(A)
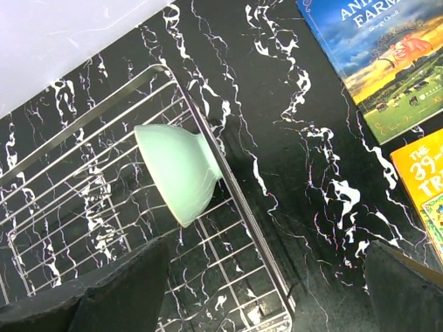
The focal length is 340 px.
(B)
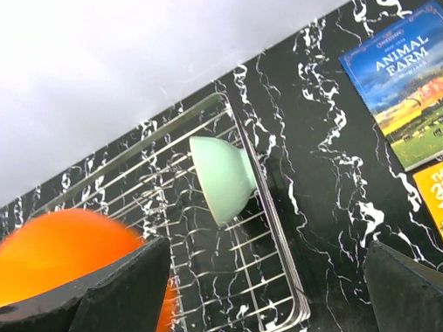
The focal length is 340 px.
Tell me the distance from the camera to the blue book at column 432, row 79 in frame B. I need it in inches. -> The blue book at column 432, row 79 in frame B appears at a camera distance of 16.9 inches.
